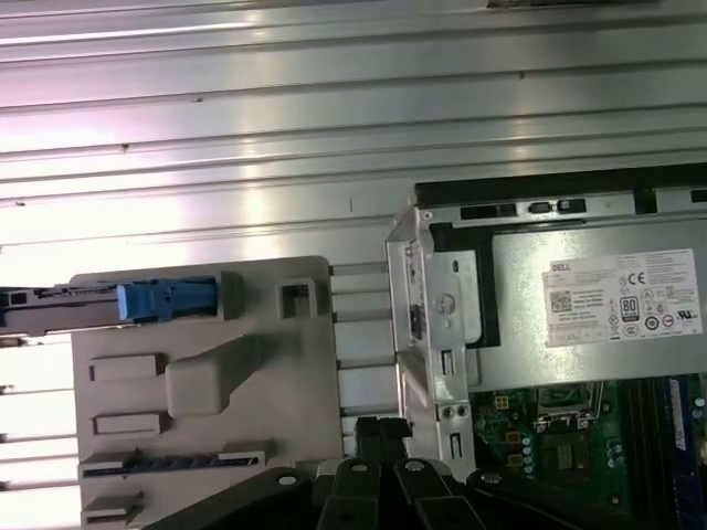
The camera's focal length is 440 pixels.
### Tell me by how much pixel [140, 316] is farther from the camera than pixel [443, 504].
12.2 cm

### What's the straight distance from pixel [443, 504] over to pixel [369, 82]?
36.0 cm

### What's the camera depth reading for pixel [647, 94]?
38.2 cm

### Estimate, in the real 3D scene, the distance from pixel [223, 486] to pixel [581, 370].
28.9 cm

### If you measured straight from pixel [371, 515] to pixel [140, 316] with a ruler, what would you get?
16.7 cm

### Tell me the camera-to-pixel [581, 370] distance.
21.4 cm

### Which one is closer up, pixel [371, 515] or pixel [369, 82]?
pixel [371, 515]

